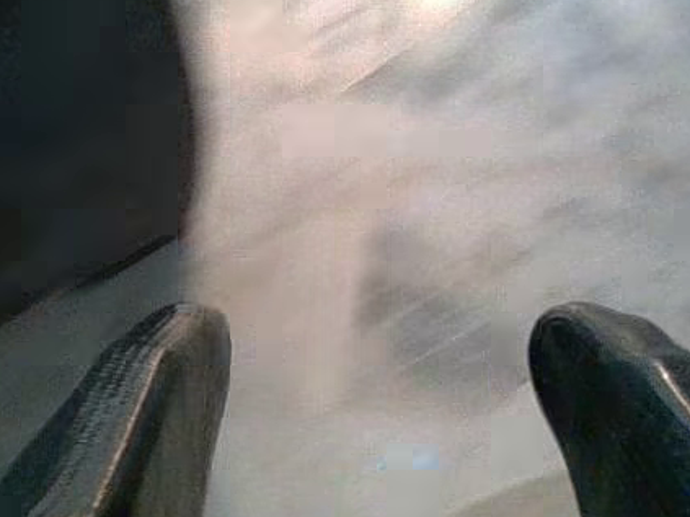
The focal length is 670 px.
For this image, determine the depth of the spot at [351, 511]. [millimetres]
Close to 632 mm.
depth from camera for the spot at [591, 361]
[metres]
0.083 m.
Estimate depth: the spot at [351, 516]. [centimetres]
Maybe 63.1 cm.
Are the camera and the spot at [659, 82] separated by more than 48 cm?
Yep.
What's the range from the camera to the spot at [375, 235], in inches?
Estimated at 27.3 in.
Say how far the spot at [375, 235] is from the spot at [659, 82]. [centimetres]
Looks like 43.7 cm.
